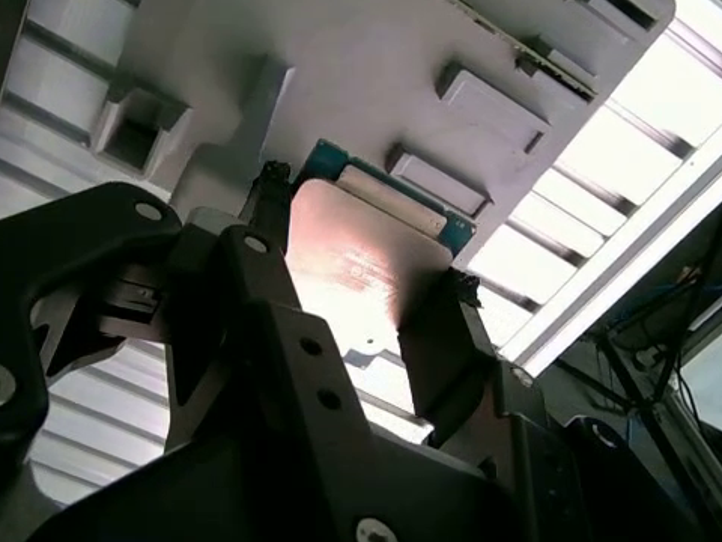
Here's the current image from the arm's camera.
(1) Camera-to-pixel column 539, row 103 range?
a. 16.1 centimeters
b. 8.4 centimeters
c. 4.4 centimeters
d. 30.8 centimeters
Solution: d
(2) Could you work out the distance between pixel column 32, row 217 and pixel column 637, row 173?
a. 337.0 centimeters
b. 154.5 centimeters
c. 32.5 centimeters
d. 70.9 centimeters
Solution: c
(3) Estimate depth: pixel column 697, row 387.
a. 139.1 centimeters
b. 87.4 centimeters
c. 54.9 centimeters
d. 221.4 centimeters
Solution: a
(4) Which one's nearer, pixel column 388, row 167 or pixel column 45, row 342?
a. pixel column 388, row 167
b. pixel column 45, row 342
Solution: b
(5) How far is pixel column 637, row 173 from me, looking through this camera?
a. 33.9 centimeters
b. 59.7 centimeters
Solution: a
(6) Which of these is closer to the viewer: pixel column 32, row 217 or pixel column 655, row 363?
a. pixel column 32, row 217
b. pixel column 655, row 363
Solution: a
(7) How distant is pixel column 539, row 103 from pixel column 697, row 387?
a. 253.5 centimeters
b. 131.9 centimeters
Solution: b
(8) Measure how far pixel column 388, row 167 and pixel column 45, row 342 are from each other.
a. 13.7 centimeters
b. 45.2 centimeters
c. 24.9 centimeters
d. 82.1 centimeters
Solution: c
